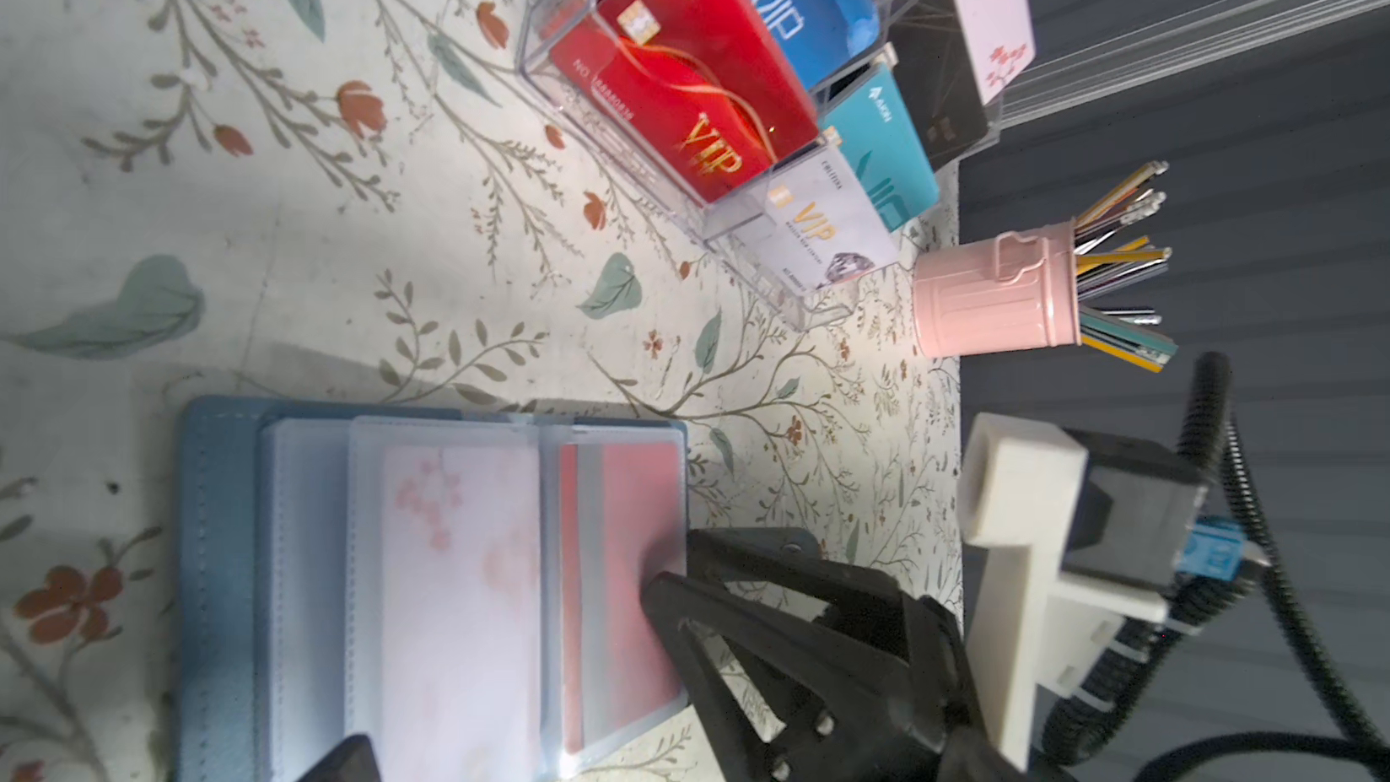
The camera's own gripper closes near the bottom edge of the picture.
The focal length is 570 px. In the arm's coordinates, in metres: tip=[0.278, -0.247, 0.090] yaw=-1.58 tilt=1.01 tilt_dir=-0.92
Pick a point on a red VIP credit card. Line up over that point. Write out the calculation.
Red VIP credit card: at (681, 65)
Going straight down, the gripper lands at: (436, 687)
Offset right in the image ≈ 0.064 m
Offset up in the image ≈ 0.170 m
Image right, in the arm's axes = (cos(yaw), sin(yaw)) = (cos(-1.58), sin(-1.58)) = (-0.009, -1.000)
Image up, in the arm's axes = (-sin(yaw), cos(yaw)) = (1.000, -0.009)
Move = offset right × image right + offset up × image up = 0.064 × (-0.009, -1.000) + 0.170 × (1.000, -0.009) = (0.169, -0.066) m
New position = tip + move = (0.278, -0.247) + (0.169, -0.066) = (0.447, -0.313) m
Length of the move = √(0.169² + (-0.066)²) = 0.181 m
Lined up before the move (within 0.02 m)? 0.181 ≥ 0.02, so no
